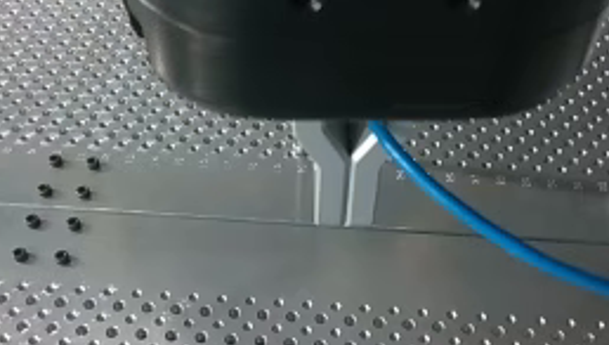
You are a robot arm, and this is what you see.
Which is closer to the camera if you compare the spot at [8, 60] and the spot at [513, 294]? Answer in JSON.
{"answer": "spot at [513, 294]"}
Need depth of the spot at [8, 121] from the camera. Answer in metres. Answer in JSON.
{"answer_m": 0.601}
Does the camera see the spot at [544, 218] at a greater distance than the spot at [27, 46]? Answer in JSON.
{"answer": false}
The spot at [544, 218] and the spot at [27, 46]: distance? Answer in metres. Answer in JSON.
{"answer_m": 0.480}
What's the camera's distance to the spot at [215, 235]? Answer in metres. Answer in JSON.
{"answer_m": 0.534}
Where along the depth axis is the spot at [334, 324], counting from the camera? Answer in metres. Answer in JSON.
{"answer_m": 0.488}
